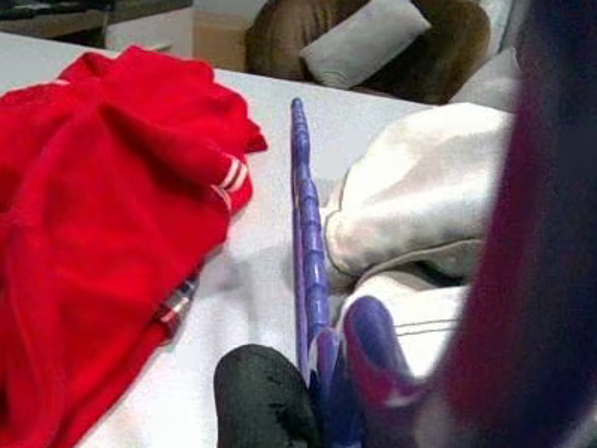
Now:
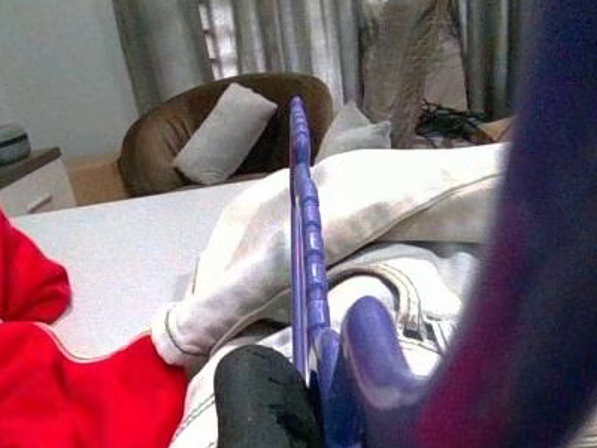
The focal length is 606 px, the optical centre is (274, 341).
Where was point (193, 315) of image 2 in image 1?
[356, 231]
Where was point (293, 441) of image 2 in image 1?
on the gripper
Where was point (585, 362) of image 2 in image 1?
on the gripper
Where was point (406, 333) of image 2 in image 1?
out of view
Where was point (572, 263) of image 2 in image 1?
on the gripper
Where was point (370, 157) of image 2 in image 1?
out of view
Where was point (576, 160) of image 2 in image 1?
on the gripper
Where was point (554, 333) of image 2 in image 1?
on the gripper
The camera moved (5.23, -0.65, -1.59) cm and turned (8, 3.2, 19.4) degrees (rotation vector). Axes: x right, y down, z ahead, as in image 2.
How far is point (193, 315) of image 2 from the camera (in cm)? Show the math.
In image 1: (356, 231)
Lens distortion: small
With the camera's turn undone = (356, 231) rotated by (-8, -3.2, -19.4) degrees = (295, 301)
Disparity in x = 295 - 193 = 102 px
Pixels from centre = 295 - 274 = 21 px
Depth = (focal length * move right - pixels from centre * move ahead) / disparity = (606 * 5.23 - 21 * (-1.59)) / 102 = (3169.38 - (-33.39)) / 102 = 3202.77 / 102 = 31.4 cm
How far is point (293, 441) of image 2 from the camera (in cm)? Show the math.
In image 1: it moves with the camera, so can't triangulate
Estimated depth: about 7.2 cm
